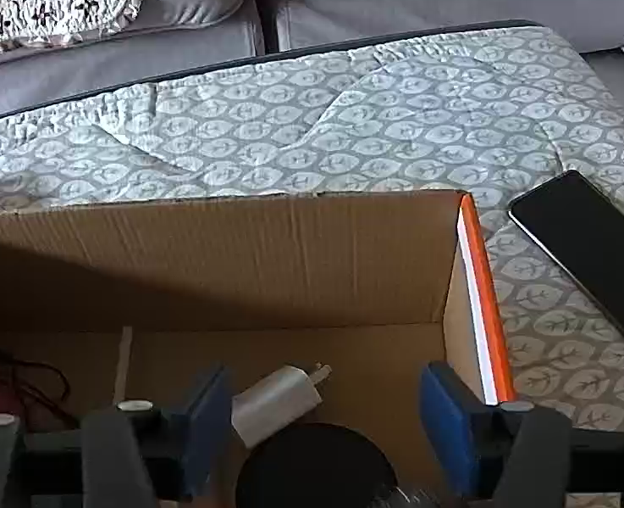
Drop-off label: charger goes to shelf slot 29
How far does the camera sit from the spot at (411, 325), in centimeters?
Somewhere near 29.4 centimetres.
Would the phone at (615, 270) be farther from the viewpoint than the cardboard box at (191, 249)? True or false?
True.
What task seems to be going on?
The gripper seems to be picking items out of a box or placing them into it.
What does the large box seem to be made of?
It seems to be made of brown corrugated cardboard.
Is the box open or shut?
The box is open at the top.
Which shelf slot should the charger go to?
Slot 29
